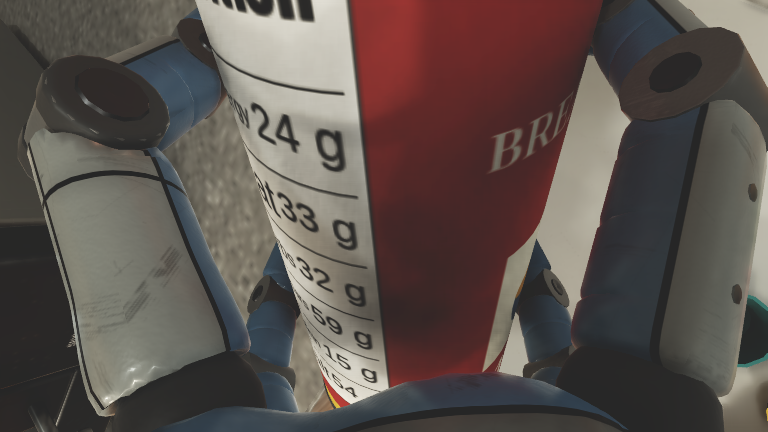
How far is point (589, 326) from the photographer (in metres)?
0.048

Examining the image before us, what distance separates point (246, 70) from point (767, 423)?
376mm

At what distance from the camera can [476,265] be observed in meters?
0.088

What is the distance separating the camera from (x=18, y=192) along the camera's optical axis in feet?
0.871

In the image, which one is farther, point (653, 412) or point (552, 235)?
point (552, 235)

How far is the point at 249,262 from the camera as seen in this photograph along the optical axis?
0.302m

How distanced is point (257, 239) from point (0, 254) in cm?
13.4

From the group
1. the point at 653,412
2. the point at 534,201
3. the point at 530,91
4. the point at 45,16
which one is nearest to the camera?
the point at 653,412

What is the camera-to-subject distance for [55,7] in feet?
1.403

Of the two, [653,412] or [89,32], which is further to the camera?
[89,32]

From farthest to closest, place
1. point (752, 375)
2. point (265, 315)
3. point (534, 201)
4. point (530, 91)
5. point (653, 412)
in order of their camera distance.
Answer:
point (752, 375), point (265, 315), point (534, 201), point (530, 91), point (653, 412)

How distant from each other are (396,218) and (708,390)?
0.154ft

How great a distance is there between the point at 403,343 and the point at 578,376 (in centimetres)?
6.1

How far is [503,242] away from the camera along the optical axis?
87mm

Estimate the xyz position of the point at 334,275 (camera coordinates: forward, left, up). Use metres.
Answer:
(0.091, 0.010, -0.013)

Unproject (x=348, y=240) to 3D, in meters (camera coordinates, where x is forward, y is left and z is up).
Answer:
(0.081, 0.007, -0.005)

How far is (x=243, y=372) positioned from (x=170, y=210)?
0.071ft

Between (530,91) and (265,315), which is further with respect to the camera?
(265,315)

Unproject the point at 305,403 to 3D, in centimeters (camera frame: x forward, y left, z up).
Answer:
(28.1, 5.1, -12.2)

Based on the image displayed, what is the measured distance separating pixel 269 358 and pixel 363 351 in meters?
0.029

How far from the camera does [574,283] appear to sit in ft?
1.093

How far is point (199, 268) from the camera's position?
0.052m

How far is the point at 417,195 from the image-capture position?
71 mm
